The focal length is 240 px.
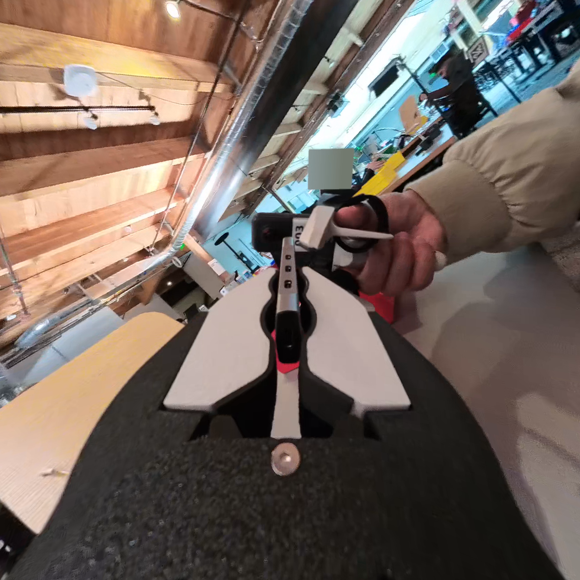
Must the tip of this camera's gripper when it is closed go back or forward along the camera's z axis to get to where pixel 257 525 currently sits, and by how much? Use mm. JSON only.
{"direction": "back", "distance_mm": 102}

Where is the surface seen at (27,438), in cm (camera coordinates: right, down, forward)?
(-39.6, 22.3, 36.6)

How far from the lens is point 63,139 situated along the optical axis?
277.5 centimetres

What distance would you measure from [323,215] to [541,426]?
19.3 cm

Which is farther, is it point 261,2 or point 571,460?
point 261,2

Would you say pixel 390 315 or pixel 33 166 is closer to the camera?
pixel 390 315

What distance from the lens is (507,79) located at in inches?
159.07

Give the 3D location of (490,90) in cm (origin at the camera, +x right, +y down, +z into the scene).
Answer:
(325.2, -323.2, 394.2)

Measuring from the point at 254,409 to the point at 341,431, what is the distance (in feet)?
0.089

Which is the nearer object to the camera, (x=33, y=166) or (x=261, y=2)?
(x=33, y=166)

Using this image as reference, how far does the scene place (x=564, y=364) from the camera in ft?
0.560

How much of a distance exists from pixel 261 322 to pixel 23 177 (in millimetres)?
3884

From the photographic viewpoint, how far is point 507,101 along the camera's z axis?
11.316 ft

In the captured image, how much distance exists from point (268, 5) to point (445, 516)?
15.473 feet

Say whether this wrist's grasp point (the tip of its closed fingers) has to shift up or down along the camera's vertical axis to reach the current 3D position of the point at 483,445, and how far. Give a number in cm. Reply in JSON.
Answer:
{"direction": "down", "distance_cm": 4.5}

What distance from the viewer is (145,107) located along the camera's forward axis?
10.221 ft

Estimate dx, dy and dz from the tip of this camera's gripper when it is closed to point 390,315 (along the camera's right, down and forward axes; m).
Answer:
(0.149, 0.048, 0.216)

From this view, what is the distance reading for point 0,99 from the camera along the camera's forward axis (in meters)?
2.102

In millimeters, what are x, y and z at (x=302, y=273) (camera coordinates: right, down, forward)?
(6, -8, 119)

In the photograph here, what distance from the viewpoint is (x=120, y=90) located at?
2.800 meters

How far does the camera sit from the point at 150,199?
15.655 ft

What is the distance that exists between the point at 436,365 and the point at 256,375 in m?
0.244

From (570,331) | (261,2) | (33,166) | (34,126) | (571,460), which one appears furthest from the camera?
(261,2)

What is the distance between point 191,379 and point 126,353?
0.533m

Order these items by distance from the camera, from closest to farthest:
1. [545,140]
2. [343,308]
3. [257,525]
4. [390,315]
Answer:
[257,525], [343,308], [545,140], [390,315]

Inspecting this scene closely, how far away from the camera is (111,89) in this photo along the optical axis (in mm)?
2712

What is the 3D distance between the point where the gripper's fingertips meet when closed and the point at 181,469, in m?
0.107
